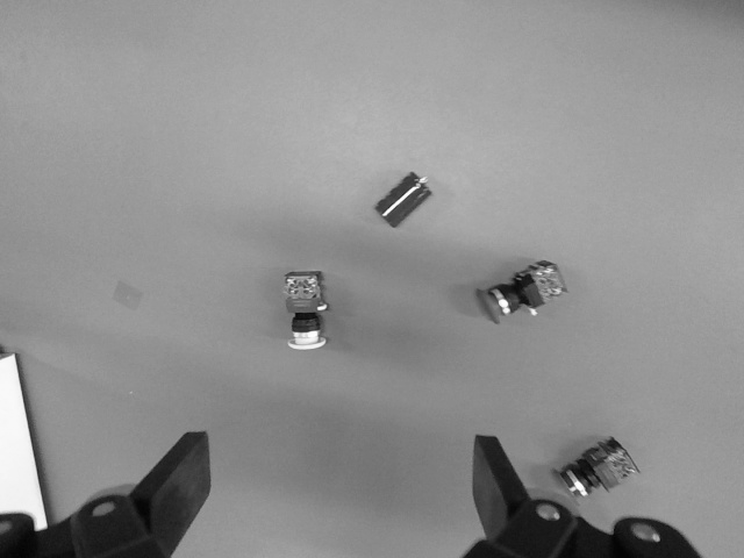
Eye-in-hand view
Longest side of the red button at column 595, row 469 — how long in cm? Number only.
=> 8.0
